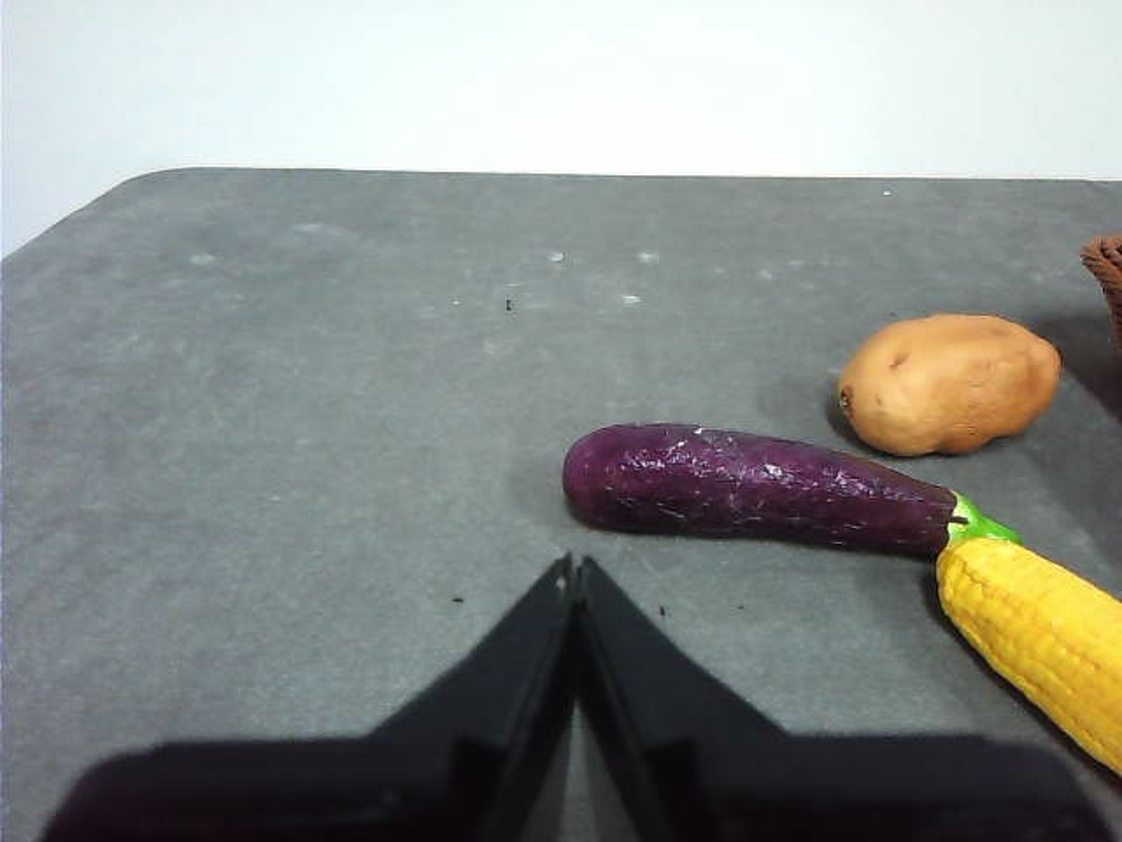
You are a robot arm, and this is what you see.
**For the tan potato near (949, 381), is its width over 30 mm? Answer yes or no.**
Yes

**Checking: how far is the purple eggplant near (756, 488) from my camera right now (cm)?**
29.6 cm

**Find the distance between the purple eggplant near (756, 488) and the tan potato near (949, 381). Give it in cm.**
11.0 cm

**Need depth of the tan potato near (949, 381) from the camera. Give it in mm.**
340 mm

